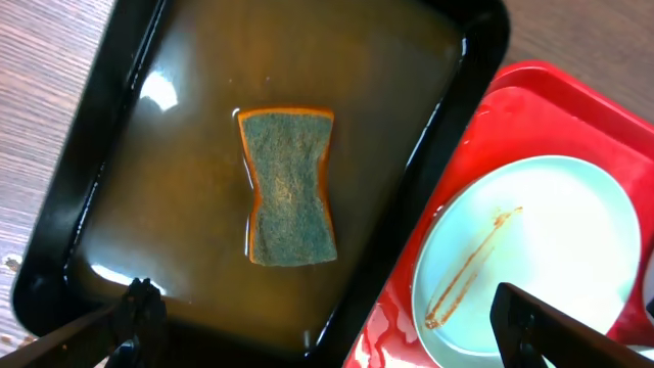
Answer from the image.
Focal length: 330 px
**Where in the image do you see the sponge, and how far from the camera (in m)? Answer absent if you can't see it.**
<291, 184>, 0.194 metres

